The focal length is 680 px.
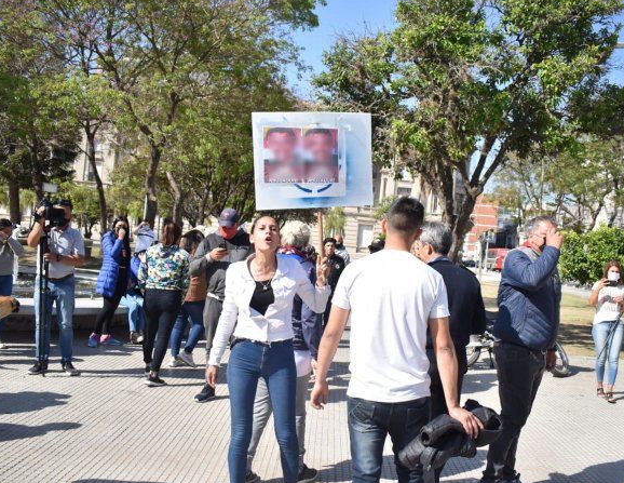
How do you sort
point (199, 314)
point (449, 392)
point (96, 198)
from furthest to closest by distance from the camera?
point (96, 198), point (199, 314), point (449, 392)

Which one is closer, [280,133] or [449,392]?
[449,392]

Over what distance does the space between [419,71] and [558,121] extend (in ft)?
9.72

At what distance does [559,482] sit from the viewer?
5353 millimetres

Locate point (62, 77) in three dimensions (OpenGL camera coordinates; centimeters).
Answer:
(-684, 449, -1882)

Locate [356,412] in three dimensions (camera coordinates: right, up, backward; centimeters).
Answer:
(22, -82, -331)

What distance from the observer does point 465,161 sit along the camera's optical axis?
1511 centimetres

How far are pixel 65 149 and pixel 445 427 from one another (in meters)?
33.3

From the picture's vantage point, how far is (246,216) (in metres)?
39.3

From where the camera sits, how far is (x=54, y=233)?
7.73 metres

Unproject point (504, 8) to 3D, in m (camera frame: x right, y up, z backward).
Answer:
(3.84, 4.64, -13.53)

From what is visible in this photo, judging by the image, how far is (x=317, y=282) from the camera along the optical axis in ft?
14.7

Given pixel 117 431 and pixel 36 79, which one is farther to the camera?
pixel 36 79

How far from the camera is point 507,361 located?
4.77 m

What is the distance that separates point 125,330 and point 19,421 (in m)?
5.59

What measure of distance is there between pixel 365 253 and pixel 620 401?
6575 centimetres

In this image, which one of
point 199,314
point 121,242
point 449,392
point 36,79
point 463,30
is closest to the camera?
point 449,392

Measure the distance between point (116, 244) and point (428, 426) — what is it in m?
7.77

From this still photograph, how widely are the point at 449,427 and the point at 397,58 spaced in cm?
1175

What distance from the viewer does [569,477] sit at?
18.0 feet

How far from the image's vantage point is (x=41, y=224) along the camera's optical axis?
23.3 ft

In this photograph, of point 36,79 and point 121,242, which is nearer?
point 121,242

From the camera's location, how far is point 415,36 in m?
13.0
